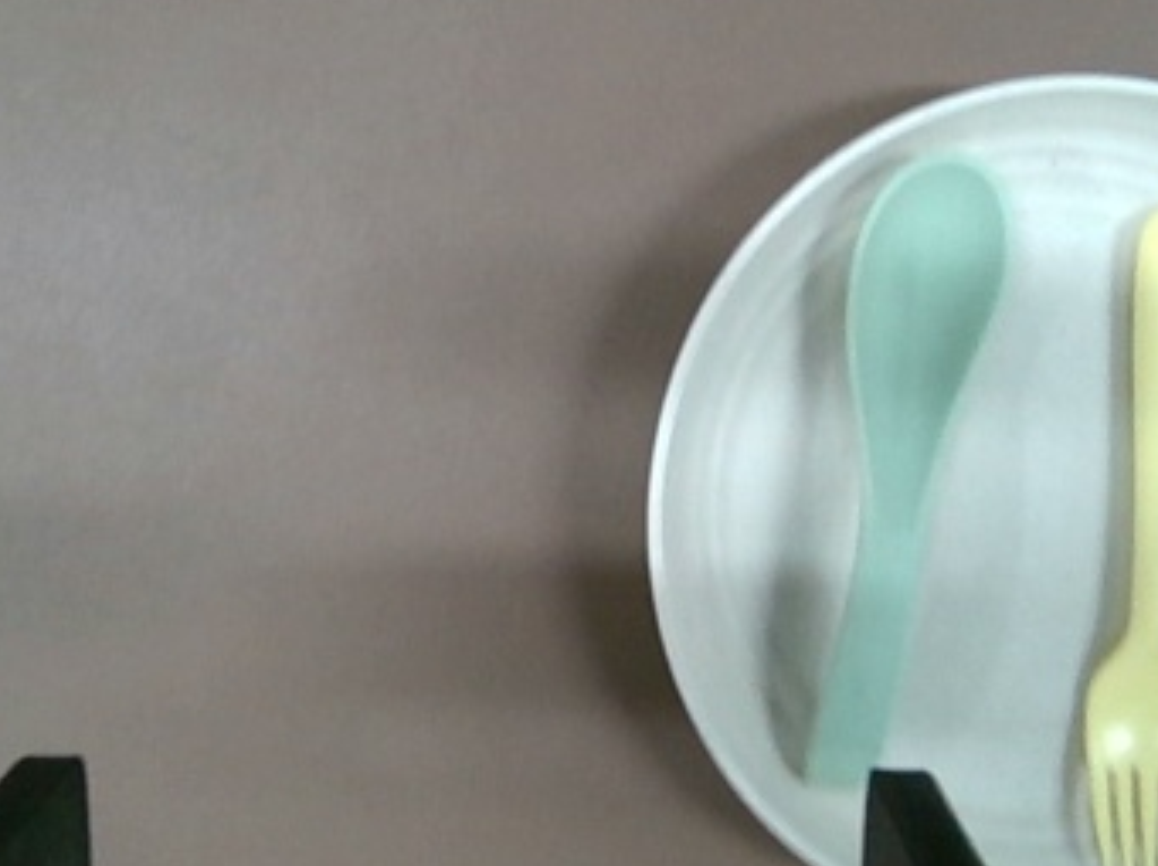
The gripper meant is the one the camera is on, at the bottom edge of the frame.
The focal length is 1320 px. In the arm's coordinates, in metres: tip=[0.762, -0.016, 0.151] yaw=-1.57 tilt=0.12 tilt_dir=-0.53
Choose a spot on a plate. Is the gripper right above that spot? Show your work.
Plate: pixel (1034, 534)
Where the gripper would land: (482, 610)
Offset right in the picture ≈ 0.136 m
Offset up in the picture ≈ 0.015 m
Picture right, in the arm's axes = (cos(yaw), sin(yaw)) = (cos(-1.57), sin(-1.57)) = (0.001, -1.000)
Picture up, in the arm's axes = (-sin(yaw), cos(yaw)) = (1.000, 0.001)
Move = offset right × picture right + offset up × picture up = 0.136 × (0.001, -1.000) + 0.015 × (1.000, 0.001) = (0.015, -0.136) m
New position = tip + move = (0.762, -0.016) + (0.015, -0.136) = (0.777, -0.152) m
Length of the move = √(0.015² + (-0.136)²) = 0.137 m
Lined up (within 0.02 m)? 0.137 ≥ 0.02, so no
